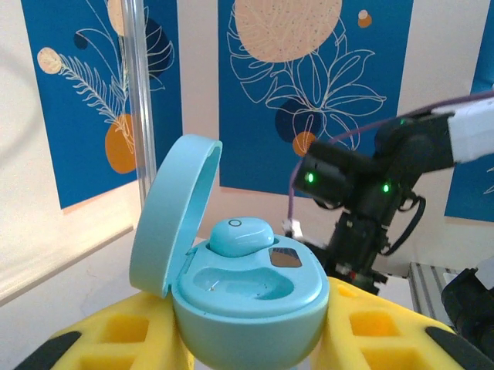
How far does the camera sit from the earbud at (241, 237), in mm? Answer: about 92 millimeters
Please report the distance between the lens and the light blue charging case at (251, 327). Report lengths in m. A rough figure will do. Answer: about 0.07 meters
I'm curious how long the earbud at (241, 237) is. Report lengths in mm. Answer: about 20 millimeters
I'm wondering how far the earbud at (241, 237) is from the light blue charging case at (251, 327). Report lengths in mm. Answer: about 31 millimeters
